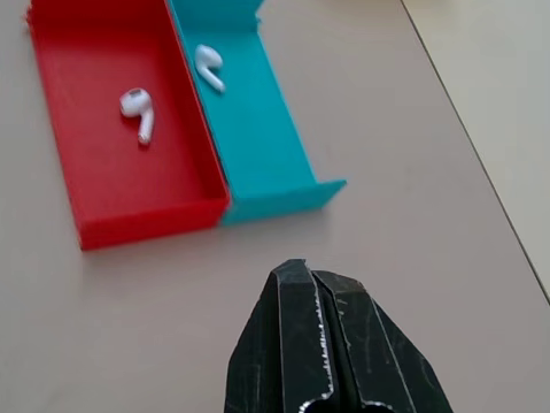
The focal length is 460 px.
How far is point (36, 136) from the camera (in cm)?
24.0
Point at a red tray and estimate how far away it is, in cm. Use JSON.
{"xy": [105, 39], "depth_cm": 27.1}
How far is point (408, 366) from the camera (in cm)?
6.5
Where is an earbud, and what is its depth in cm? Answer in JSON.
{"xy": [136, 102], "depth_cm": 25.6}
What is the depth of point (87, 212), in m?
0.231
